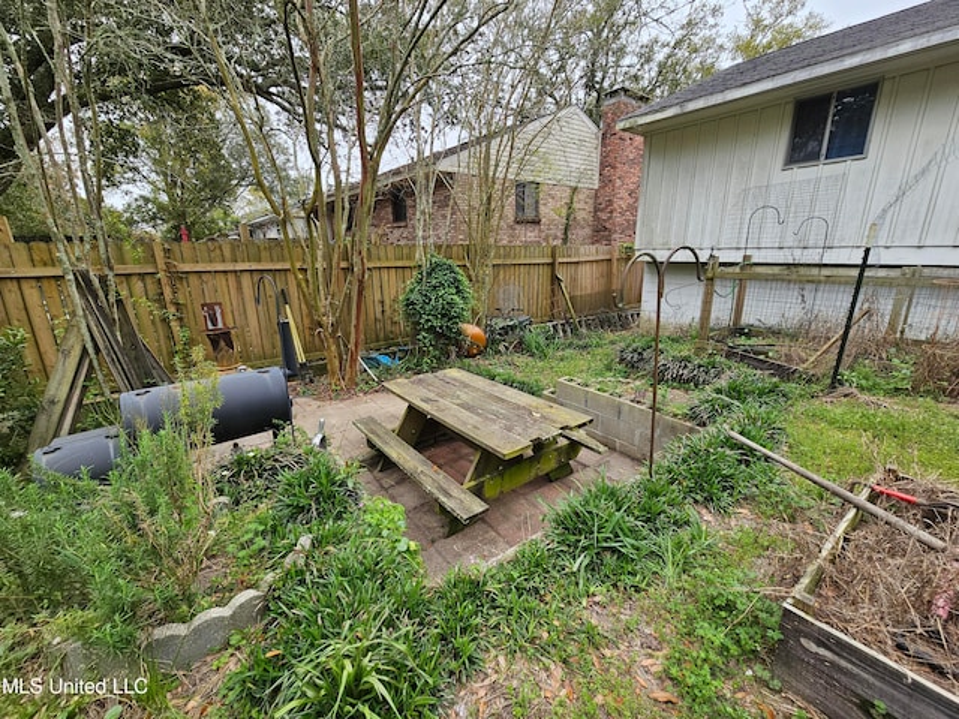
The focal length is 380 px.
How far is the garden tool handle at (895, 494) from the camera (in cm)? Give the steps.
Opposite edges: (870, 487), (920, 502)
True size ≈ 25.9 cm
Size in the image = sqrt((920 - 870)^2 + (502 - 487)^2) = 52 px
Depth = focal length * true size / size in the image = 380 * 25.9 / 52 = 189.3 cm
